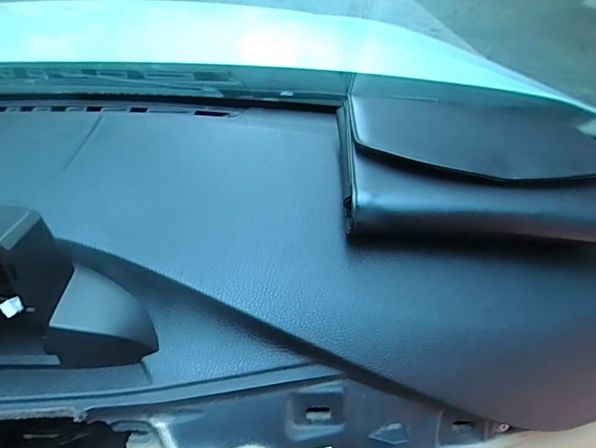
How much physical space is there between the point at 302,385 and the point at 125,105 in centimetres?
36.9

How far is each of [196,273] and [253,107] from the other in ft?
0.84

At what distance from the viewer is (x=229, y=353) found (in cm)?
25.6

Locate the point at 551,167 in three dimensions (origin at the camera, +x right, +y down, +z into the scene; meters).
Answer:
(0.192, -0.042, 0.292)

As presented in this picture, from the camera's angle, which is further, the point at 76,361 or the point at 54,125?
the point at 54,125

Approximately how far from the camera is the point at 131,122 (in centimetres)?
41.4

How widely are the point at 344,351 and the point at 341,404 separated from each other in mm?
40

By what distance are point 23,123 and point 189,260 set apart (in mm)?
264

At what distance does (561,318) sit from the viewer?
307 mm

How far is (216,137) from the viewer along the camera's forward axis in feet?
1.32

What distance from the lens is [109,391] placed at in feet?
0.78

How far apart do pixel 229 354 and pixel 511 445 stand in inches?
9.79

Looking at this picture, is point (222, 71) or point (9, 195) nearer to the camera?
point (9, 195)

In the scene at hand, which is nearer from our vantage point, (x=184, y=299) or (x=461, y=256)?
(x=184, y=299)

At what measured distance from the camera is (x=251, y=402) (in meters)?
0.25

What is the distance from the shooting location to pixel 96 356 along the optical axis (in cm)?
24.9

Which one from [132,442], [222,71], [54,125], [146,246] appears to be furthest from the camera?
[222,71]

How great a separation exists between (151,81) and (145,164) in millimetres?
147

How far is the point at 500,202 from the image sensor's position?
28.2 centimetres

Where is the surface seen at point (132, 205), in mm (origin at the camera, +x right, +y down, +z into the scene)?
(-133, -14, 316)

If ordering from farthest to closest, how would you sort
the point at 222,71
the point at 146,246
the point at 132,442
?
the point at 222,71 → the point at 146,246 → the point at 132,442

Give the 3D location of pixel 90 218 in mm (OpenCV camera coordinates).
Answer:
(-159, -3, 299)

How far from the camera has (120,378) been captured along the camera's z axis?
24.5 centimetres
